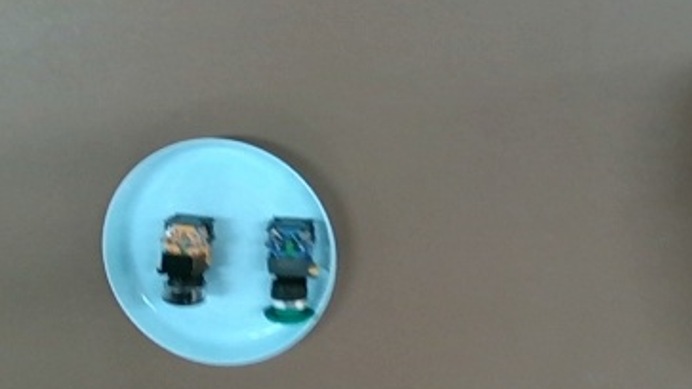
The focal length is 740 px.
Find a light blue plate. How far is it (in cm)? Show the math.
Position in the image: (227, 180)
Edges: (135, 167), (303, 336)
Size in pixels = √((303 − 135)² + (336 − 167)²) = 238 px
Actual size ≈ 18.6 cm
Distance from the camera = focal length × actual size ÷ size in pixels = 740 × 18.6 ÷ 238 = 57.8 cm
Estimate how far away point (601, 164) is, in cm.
55.6
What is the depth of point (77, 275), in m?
0.61
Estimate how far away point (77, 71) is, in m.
0.58
